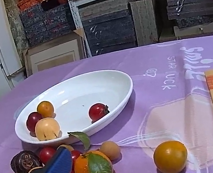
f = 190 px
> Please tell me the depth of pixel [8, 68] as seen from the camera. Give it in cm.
156.3 cm, roughly.
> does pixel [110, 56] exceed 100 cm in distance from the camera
Nope
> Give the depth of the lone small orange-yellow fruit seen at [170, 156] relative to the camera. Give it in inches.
Around 7.1 in.
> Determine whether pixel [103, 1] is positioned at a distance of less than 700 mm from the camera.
Nope
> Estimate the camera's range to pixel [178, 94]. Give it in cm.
Estimated at 33.6 cm.
